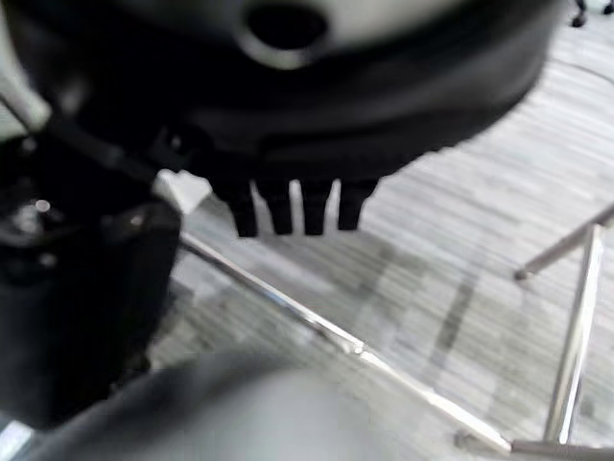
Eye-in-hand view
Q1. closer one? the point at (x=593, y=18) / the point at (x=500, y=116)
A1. The point at (x=500, y=116)

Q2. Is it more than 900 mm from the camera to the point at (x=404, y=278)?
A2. No

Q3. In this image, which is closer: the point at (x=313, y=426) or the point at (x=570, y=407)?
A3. The point at (x=313, y=426)

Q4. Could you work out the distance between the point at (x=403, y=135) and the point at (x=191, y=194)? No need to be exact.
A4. 713 mm

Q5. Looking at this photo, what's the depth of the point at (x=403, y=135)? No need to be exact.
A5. 61 mm

